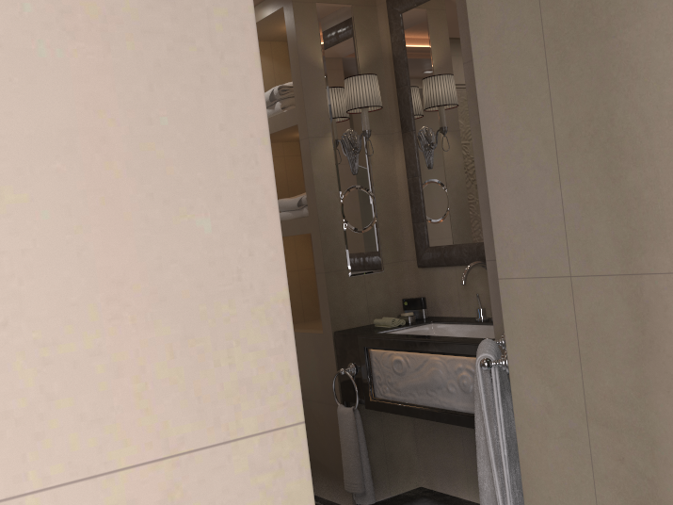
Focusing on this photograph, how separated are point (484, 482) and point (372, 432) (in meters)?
1.72

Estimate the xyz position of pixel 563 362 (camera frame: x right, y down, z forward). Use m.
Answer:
(0.47, 0.23, 1.73)

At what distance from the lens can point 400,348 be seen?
11.3 ft

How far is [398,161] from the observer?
4187 mm

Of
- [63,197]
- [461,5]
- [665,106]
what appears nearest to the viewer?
[63,197]

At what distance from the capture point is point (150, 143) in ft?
1.90

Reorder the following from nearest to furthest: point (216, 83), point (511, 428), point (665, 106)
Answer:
point (216, 83) < point (665, 106) < point (511, 428)

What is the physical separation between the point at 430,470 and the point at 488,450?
6.64 feet

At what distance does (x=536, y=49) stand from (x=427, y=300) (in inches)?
98.4

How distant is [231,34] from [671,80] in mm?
1079

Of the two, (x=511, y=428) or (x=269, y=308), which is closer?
(x=269, y=308)

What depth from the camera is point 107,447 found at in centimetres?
55

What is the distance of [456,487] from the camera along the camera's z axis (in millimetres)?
3975

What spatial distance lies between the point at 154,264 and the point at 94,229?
48 mm

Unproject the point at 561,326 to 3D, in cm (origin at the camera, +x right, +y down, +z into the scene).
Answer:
(46, 15, 173)

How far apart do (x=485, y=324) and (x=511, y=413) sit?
130cm

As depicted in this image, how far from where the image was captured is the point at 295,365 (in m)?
0.63

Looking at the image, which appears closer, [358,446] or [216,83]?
[216,83]

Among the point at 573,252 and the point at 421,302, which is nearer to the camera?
the point at 573,252

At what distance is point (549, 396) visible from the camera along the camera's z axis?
1.78 meters

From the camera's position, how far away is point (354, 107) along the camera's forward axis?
12.7 feet

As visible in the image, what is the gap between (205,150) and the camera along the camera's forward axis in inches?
23.7

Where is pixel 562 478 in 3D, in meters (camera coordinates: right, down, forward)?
(0.48, 0.48, 1.77)
